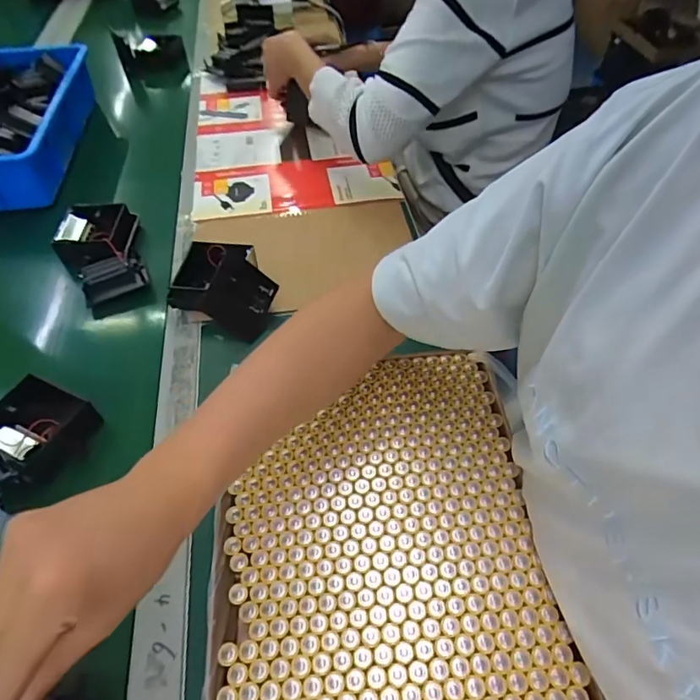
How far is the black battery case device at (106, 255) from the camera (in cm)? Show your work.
Endpoints: (92, 204), (92, 308)
Physical span ≈ 13.7 cm
Apparent span = 308 − 204 = 104 px
Focal length ≈ 510 px
Depth = focal length × physical span ÷ apparent span = 510 × 13.7 ÷ 104 = 67.2 cm
